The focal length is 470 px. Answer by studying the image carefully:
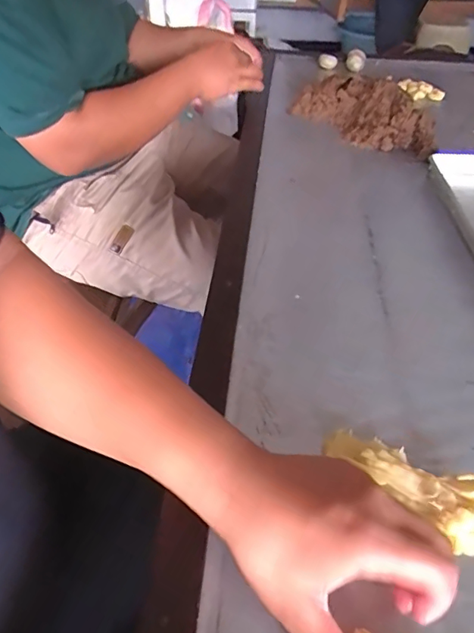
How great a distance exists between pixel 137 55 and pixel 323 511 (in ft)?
3.517

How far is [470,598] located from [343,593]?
0.274ft

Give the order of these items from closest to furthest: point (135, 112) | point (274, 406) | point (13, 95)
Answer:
point (274, 406) < point (13, 95) < point (135, 112)

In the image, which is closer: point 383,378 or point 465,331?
point 383,378

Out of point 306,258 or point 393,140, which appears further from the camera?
point 393,140

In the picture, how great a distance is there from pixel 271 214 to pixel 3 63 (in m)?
0.391

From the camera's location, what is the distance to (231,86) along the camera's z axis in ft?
2.649

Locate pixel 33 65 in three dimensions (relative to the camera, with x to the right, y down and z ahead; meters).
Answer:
(-0.261, -0.322, 0.620)

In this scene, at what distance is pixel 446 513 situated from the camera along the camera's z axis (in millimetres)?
314

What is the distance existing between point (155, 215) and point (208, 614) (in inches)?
25.86

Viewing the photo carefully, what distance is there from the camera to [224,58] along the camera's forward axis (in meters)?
0.781

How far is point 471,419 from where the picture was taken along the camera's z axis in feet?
1.313

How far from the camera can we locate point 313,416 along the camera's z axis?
1.316 feet

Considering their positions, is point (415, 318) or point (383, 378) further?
point (415, 318)

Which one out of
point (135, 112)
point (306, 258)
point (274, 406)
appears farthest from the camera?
point (135, 112)

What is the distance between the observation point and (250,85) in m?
0.791

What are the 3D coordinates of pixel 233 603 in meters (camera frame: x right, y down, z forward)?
(-0.002, 0.179, 0.290)

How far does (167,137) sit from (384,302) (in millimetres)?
703

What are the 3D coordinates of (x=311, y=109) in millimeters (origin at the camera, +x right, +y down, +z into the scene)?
(136, -376, 865)

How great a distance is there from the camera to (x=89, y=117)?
0.686m

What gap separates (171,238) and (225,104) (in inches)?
63.99

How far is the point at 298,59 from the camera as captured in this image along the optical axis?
3.732ft

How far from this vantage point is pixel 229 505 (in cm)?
27.3
